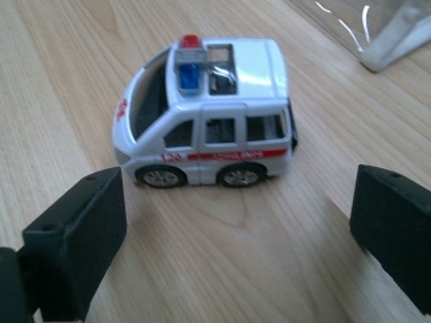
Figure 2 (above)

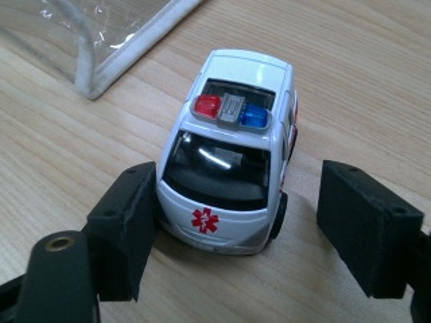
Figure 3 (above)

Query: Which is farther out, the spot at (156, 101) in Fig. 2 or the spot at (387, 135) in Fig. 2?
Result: spot at (387, 135) in Fig. 2
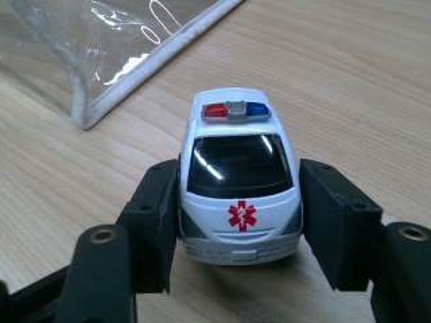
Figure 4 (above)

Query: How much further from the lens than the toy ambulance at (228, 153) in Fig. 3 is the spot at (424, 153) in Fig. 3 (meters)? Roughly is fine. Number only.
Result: 0.04
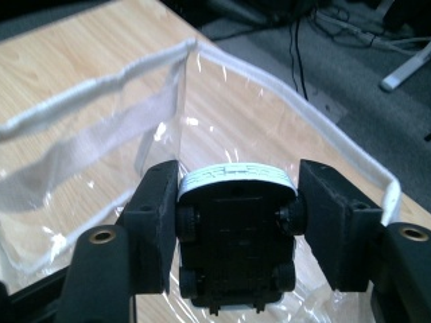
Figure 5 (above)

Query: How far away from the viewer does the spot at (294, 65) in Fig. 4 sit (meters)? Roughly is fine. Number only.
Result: 0.18
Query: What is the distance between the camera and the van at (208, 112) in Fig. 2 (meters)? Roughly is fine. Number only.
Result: 0.08
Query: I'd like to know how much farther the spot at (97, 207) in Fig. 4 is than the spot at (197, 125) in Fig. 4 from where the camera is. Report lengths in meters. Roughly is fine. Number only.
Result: 0.04
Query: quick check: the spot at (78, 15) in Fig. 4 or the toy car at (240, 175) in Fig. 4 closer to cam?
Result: toy car at (240, 175) in Fig. 4
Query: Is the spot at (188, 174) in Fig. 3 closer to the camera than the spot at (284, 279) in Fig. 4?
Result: yes
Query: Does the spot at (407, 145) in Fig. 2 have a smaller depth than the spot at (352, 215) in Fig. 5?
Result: no
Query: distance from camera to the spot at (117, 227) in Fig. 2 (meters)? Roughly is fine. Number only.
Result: 0.08
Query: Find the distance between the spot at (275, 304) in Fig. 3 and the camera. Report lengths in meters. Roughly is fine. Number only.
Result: 0.09
